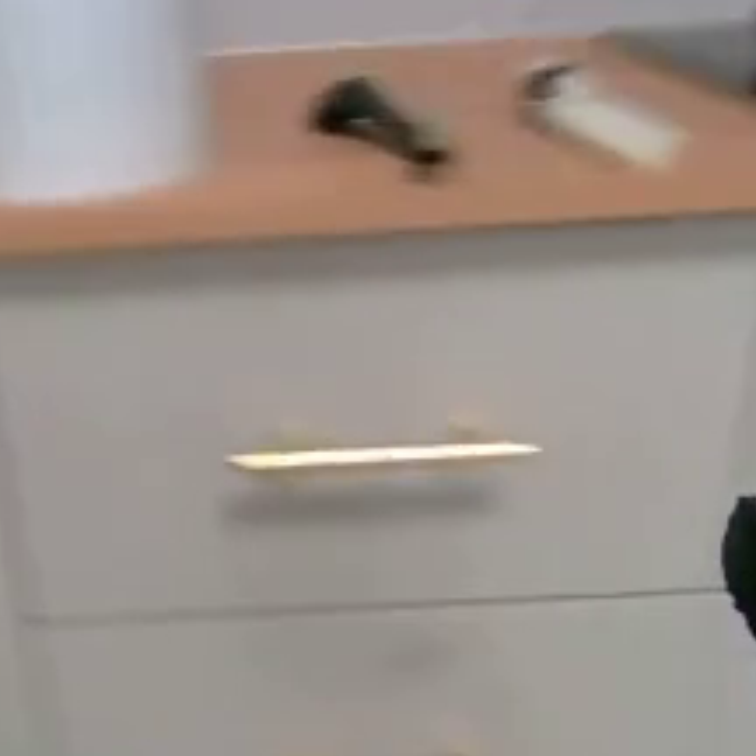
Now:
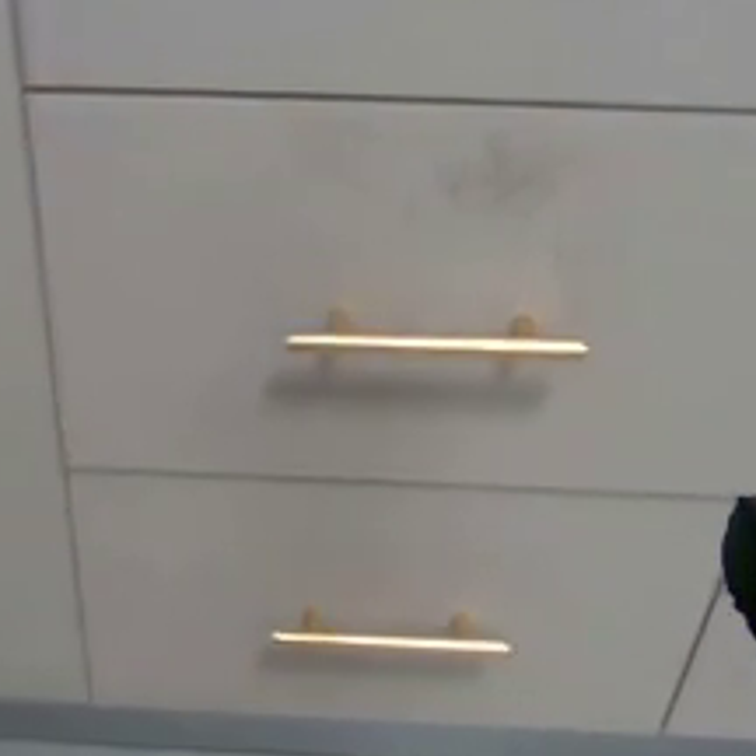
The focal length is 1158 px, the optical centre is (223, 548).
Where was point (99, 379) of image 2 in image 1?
out of view
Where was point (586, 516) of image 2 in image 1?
out of view
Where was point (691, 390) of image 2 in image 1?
out of view
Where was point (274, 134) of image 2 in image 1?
[240, 646]
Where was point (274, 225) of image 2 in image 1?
[247, 707]
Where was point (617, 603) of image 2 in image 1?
out of view
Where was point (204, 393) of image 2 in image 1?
out of view
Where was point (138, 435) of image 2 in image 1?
out of view
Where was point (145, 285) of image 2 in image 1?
out of view
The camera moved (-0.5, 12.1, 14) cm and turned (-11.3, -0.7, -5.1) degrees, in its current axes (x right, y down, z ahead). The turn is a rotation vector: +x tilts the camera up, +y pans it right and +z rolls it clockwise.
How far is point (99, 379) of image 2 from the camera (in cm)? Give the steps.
Match in image 1: out of view, so can't triangulate
Estimated depth ≈ 65.6 cm
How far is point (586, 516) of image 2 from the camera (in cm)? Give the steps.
Match in image 1: out of view, so can't triangulate
Estimated depth ≈ 70.8 cm
